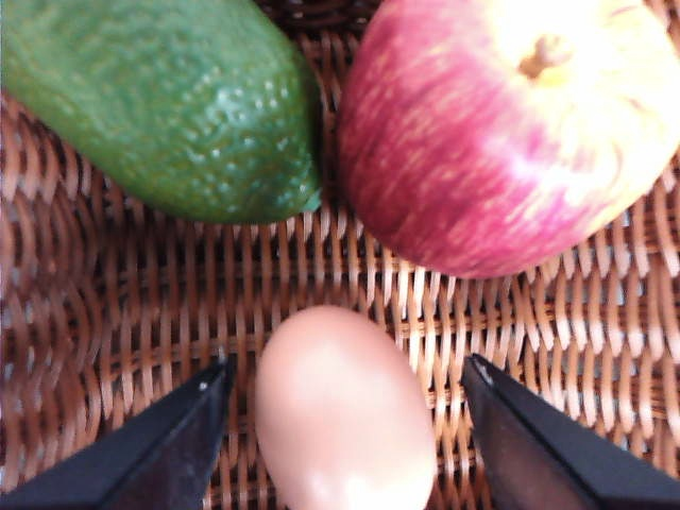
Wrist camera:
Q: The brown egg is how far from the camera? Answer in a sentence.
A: It's roughly 0.11 meters from the lens.
